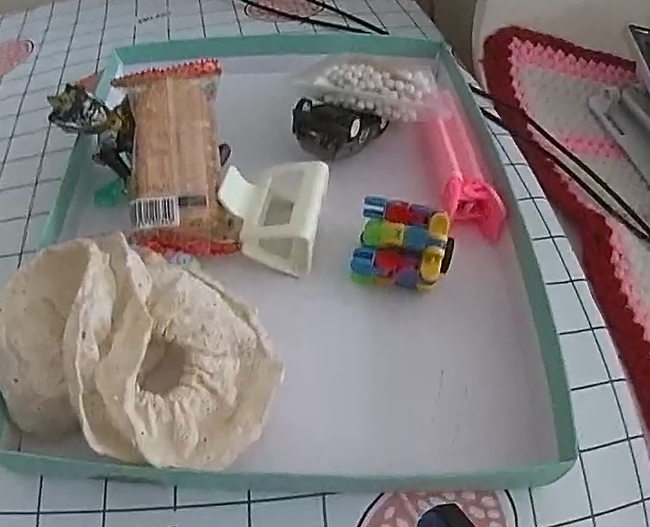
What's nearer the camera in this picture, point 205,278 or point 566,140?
point 205,278

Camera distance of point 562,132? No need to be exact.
about 377 mm

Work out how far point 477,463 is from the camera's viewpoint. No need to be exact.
about 214 mm

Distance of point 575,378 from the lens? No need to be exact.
about 244 mm

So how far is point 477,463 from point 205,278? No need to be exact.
about 135 mm

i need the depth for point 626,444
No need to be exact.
about 224 mm

